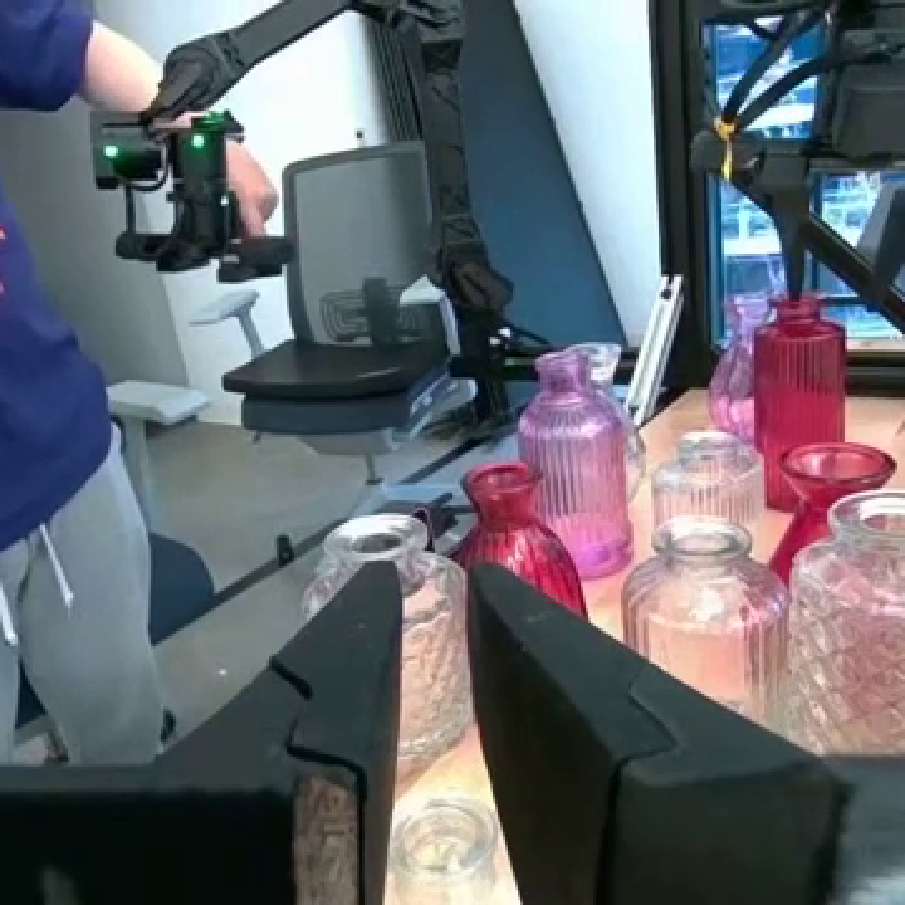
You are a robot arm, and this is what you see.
The camera depth at the pink vase at (574, 436) is 18.2 inches.
